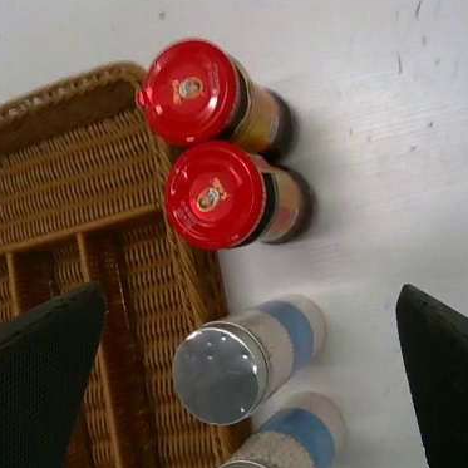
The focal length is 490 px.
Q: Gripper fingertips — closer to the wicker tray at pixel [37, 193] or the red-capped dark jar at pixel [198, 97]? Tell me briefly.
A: Should be the red-capped dark jar.
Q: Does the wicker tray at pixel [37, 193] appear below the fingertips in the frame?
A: No.
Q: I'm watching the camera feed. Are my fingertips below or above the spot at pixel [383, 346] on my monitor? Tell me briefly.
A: In the 2D image, the fingertips are above the spot at pixel [383, 346].
